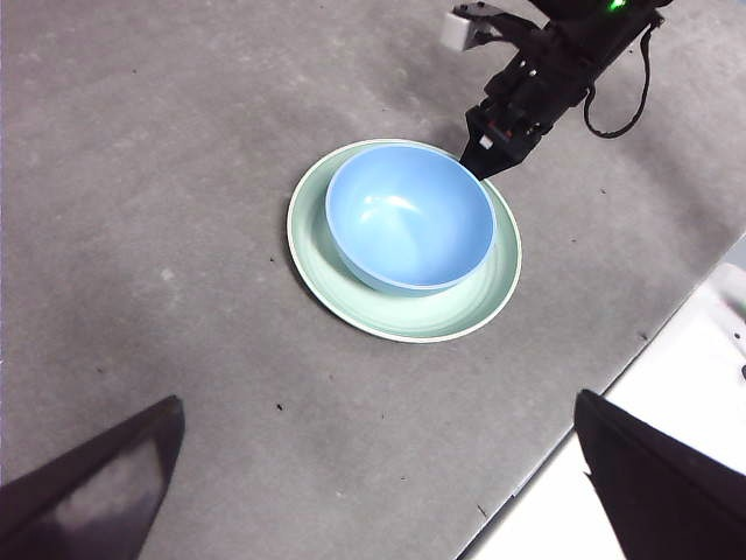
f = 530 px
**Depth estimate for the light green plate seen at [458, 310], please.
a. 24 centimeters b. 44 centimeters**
b.

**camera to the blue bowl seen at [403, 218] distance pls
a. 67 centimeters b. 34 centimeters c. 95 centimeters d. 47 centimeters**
d.

